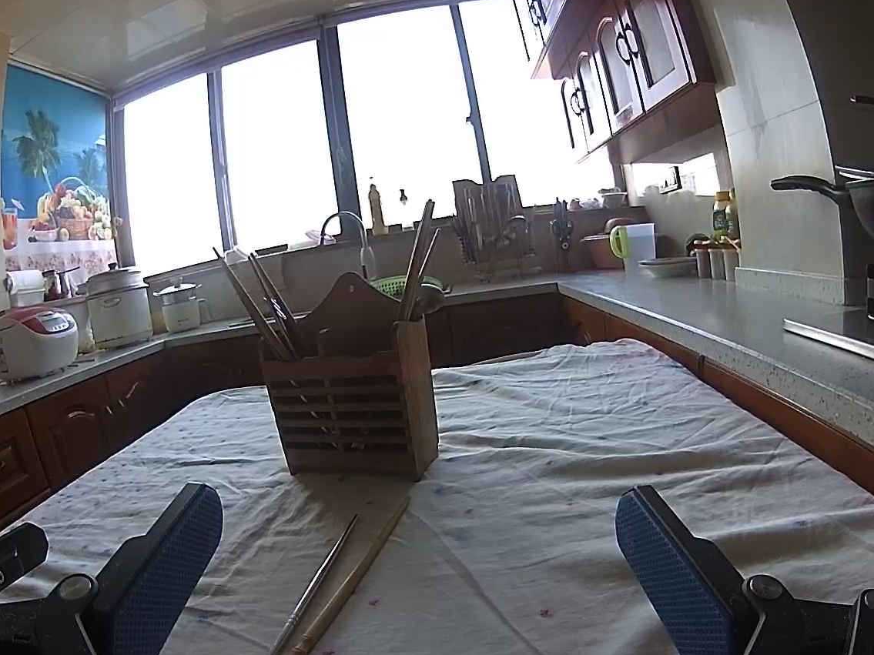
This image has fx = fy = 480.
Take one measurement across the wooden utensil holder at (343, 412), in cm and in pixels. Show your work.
True size ≈ 15.4 cm
Edge pixels: (275, 418), (433, 397)
Size in the image = √((433 − 275)² + (418 − 397)²) = 159 px
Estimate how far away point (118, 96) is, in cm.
211.1
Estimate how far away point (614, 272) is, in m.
1.498
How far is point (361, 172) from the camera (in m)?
2.152
